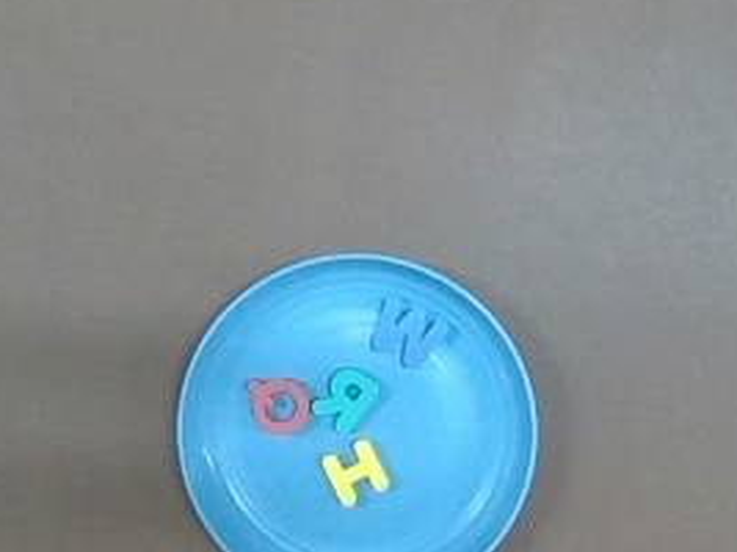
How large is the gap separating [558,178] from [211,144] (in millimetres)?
195

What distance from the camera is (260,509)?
0.603m

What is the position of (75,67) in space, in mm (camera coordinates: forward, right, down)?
(617, -163, -116)

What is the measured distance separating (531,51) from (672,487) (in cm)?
25.7

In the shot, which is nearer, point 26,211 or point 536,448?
point 536,448

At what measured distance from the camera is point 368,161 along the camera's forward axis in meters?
0.604

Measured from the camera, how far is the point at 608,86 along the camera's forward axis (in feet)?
1.941

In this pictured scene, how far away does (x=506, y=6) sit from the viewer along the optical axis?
596mm

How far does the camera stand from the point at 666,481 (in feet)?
1.942

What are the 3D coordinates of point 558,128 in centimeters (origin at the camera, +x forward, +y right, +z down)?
(59.5, 10.6, -8.2)

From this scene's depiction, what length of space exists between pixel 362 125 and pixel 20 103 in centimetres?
19.4

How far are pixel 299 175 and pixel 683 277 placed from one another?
0.729 feet

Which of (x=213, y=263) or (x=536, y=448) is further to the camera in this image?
(x=213, y=263)

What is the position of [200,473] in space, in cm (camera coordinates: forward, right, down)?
(59.6, -9.3, 11.0)

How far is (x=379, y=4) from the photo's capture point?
602 millimetres

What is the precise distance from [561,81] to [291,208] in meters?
0.166

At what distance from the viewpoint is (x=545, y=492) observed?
1.962 feet

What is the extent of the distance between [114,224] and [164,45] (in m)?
0.104

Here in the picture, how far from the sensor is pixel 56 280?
620 mm

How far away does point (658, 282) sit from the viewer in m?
0.591
